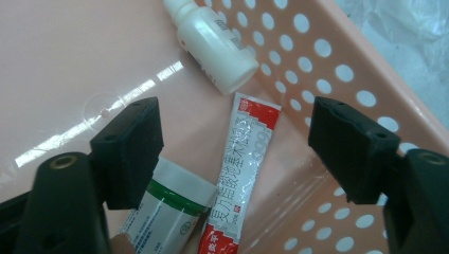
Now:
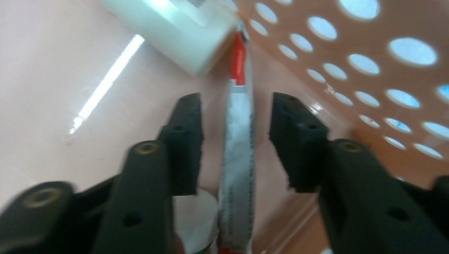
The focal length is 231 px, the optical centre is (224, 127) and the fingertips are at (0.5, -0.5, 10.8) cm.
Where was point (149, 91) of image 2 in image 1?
[184, 98]
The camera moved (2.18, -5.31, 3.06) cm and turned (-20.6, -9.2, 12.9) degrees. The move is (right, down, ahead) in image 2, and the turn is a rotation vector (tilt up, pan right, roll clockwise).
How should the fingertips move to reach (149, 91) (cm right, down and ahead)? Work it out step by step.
Same point in image 1: (184, 98)
Lens distortion: small
With the camera's turn undone = (184, 98) rotated by (20.6, 9.2, -12.9) degrees = (203, 14)
Disparity in y = 14 - 91 = -77 px
Pixels from centre = 14 - 127 = -113 px
Depth = (focal length * move down - pixels from centre * move ahead) / disparity = (231 * (-5.31) - (-113) * 3.06) / (-77) = (-1226.61 - (-345.78)) / (-77) = -880.83 / (-77) = 11.4 cm
Right of the camera = (x - centre x) * depth / focal length = (149 - 224) * 11.4 / 231 = -3.7 cm
Down from the camera = (y - centre y) * depth / focal length = (91 - 127) * 11.4 / 231 = -1.8 cm
Offset = (right, down, depth) - fingertips = (-3.7, -1.8, 11.4) - (0.5, -0.5, 10.8) = (-4.2, -1.3, 0.6) cm
Is that point where the fingertips would close? maybe
